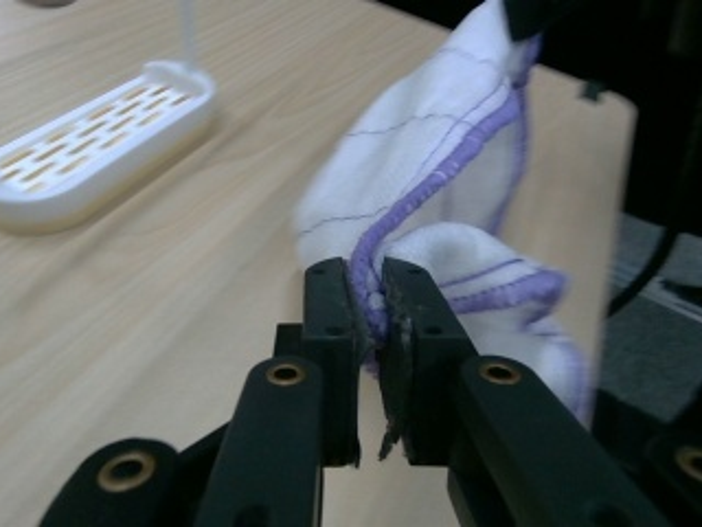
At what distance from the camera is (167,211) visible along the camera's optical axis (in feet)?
0.898

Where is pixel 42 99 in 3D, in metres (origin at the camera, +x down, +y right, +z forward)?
(-0.114, -0.214, 0.317)

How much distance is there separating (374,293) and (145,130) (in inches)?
9.01

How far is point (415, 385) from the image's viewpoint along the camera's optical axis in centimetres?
7.7

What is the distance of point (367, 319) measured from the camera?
10.4cm

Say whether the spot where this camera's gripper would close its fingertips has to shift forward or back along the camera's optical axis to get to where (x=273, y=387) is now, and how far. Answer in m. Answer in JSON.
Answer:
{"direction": "back", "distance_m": 0.046}

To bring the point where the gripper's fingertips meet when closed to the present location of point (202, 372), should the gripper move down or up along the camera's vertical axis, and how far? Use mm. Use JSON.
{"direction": "down", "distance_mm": 42}

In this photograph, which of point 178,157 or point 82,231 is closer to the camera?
point 82,231

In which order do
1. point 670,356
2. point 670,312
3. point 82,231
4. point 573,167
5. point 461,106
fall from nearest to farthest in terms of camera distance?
point 461,106, point 82,231, point 573,167, point 670,356, point 670,312

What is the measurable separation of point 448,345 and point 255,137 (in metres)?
0.291

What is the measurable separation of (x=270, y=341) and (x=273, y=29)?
1.126 ft

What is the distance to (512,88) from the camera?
174 millimetres

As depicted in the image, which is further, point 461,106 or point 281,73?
point 281,73

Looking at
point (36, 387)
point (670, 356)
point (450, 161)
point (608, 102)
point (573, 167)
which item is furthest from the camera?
point (670, 356)

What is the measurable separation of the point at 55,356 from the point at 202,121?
0.587ft

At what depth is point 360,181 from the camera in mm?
148

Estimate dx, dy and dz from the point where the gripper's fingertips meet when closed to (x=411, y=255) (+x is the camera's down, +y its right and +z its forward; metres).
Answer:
(-0.009, 0.011, 0.005)

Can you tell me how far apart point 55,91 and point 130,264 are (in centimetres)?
17.6

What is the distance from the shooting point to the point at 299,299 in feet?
0.825

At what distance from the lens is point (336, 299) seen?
0.296 feet

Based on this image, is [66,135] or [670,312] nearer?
[66,135]

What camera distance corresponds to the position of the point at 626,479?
52 millimetres

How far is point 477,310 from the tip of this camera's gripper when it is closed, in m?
0.027

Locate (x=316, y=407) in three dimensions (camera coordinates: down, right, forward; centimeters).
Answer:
(1.9, -0.5, 6.4)

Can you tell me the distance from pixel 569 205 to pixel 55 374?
339 millimetres

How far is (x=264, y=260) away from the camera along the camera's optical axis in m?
0.265

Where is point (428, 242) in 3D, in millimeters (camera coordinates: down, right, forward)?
(-5, 19, 121)
